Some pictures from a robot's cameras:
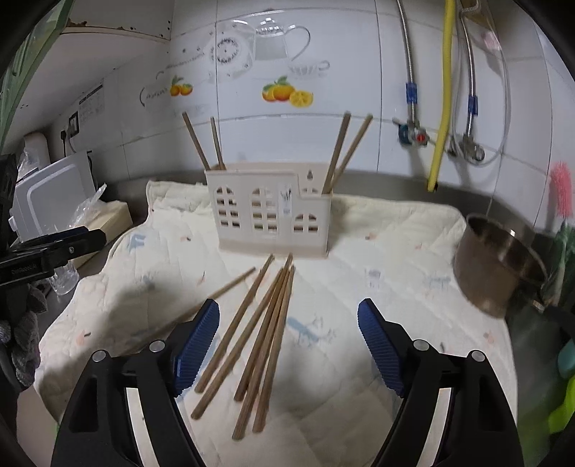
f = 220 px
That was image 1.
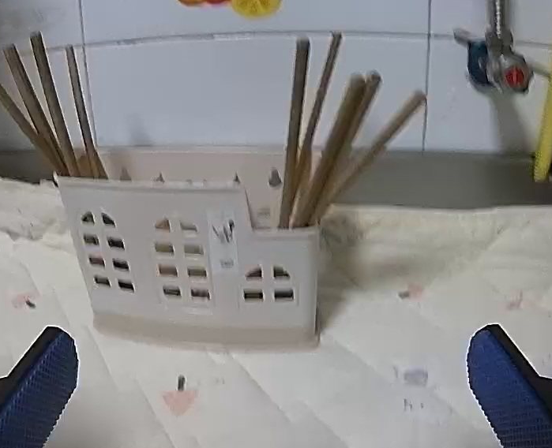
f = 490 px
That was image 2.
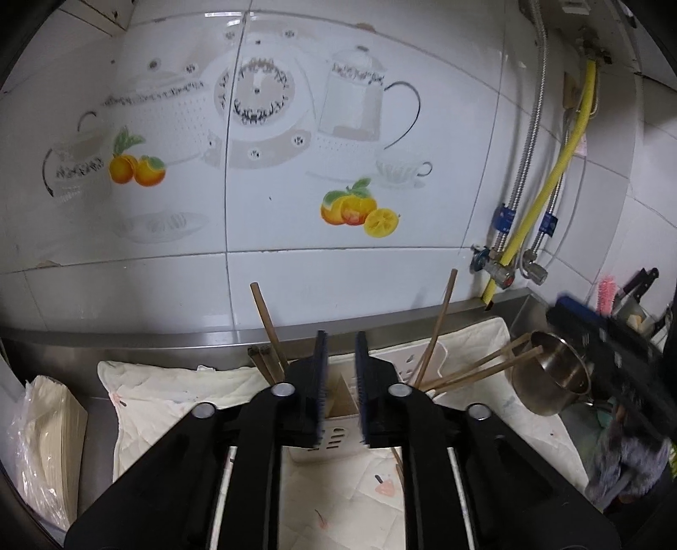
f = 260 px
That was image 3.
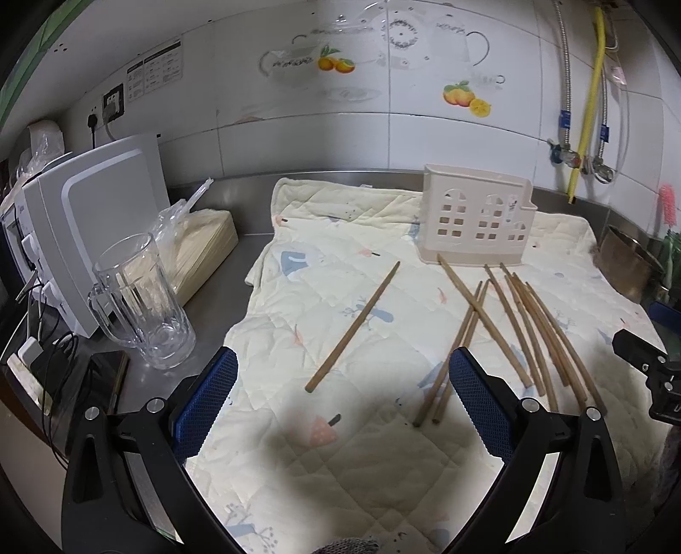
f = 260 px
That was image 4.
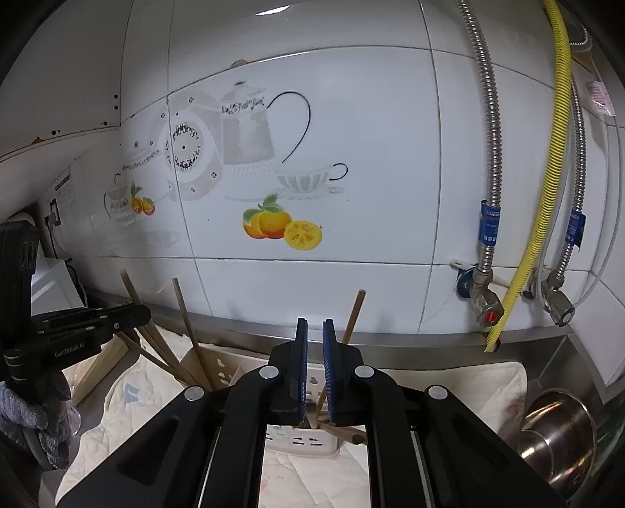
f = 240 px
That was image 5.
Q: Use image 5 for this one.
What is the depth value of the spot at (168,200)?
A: From where the picture was taken, the spot at (168,200) is about 11.8 inches away.
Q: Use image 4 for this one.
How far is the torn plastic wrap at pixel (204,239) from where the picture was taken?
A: The distance from the camera to the torn plastic wrap at pixel (204,239) is 15.0 inches.
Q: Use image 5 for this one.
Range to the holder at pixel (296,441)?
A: Judging by eye, the holder at pixel (296,441) is 9.1 inches from the camera.
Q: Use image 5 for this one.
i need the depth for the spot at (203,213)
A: The spot at (203,213) has a depth from the camera of 11.7 inches.
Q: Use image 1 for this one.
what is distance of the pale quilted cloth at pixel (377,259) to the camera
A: The pale quilted cloth at pixel (377,259) has a depth from the camera of 13.8 inches.
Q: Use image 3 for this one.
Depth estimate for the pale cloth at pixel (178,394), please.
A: Judging by eye, the pale cloth at pixel (178,394) is 10.3 inches from the camera.
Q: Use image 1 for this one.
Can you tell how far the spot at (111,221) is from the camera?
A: Measured from the camera, the spot at (111,221) is 17.2 inches away.
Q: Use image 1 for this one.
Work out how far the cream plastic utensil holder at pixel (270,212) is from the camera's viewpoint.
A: Judging by eye, the cream plastic utensil holder at pixel (270,212) is 12.7 inches from the camera.
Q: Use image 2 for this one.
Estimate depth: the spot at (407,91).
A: The z-distance from the camera to the spot at (407,91) is 16.7 inches.
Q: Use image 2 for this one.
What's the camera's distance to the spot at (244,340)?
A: The depth of the spot at (244,340) is 14.7 inches.
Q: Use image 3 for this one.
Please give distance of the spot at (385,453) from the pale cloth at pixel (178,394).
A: Going straight from the spot at (385,453) to the pale cloth at pixel (178,394) covers 11.2 inches.
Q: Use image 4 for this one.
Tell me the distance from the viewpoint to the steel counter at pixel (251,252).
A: The steel counter at pixel (251,252) sits 17.7 inches from the camera.
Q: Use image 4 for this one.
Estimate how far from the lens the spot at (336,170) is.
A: From where the picture was taken, the spot at (336,170) is about 17.7 inches away.
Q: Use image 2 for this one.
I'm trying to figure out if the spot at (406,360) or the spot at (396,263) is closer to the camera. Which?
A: The spot at (406,360) and the spot at (396,263) differ in depth, and the closer of them is the spot at (406,360).
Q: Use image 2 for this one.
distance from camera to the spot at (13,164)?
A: Judging by eye, the spot at (13,164) is 18.6 inches from the camera.
